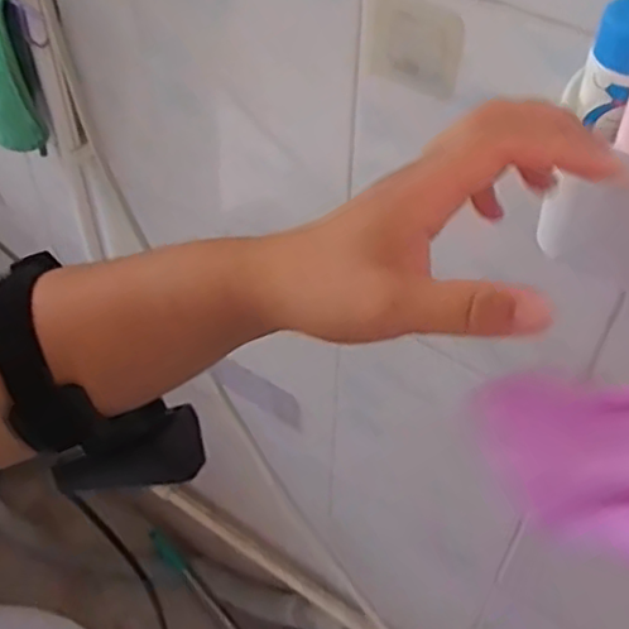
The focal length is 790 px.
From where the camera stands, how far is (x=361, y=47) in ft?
1.538

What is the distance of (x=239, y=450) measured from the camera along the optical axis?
101.3cm

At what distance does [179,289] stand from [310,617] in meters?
0.918

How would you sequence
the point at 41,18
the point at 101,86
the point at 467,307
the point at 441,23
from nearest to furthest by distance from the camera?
the point at 467,307 → the point at 441,23 → the point at 41,18 → the point at 101,86

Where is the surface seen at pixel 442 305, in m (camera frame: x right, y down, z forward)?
(0.043, -0.004, 0.266)

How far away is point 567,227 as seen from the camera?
0.377 meters

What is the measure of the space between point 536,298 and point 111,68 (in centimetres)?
50.0

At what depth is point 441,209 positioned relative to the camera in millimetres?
280

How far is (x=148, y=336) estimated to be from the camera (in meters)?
0.322

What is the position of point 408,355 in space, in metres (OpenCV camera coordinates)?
(0.090, 0.038, 0.759)

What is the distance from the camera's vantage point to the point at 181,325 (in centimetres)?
31.7

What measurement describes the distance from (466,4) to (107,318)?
0.832 feet

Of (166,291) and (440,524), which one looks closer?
(166,291)

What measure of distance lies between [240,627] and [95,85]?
0.922 metres

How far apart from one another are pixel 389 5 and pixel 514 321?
0.815ft

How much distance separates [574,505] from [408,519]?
58.4cm

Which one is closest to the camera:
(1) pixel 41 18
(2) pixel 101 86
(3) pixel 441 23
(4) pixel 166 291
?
(4) pixel 166 291

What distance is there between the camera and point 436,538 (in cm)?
83.0

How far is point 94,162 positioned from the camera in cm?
74.0

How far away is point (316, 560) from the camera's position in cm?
102.6

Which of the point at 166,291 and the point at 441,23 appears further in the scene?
the point at 441,23

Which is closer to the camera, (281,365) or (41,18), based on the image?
(41,18)

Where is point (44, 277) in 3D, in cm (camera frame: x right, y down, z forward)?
(-11.8, -1.7, 34.7)
